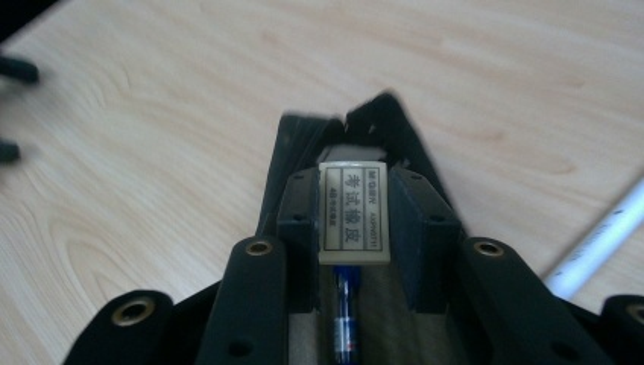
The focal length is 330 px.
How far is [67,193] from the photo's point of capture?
25.3 cm

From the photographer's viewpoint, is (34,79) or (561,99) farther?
(34,79)

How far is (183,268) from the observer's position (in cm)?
20.8

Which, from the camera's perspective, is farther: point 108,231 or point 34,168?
point 34,168

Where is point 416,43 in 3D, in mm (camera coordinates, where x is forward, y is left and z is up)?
(258, -75, 109)

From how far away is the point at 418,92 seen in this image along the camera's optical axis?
0.237 meters

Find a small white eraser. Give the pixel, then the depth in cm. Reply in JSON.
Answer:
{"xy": [353, 199], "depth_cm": 10.0}

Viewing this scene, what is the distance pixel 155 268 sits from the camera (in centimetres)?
21.1

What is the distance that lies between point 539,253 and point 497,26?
176 mm

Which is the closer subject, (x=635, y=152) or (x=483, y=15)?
(x=635, y=152)

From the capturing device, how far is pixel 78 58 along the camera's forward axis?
33.1 centimetres

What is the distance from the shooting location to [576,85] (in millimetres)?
216

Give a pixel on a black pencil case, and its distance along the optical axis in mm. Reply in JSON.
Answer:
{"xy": [304, 140], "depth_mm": 159}

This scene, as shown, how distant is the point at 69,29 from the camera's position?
1.175 ft

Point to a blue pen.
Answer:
(345, 323)

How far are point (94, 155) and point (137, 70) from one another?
0.092m

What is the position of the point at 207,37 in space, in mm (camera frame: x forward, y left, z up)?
(309, 107, 136)

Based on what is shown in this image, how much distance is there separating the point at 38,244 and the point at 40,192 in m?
0.047

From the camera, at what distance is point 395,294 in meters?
0.176

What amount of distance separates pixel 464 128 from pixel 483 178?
0.038 metres
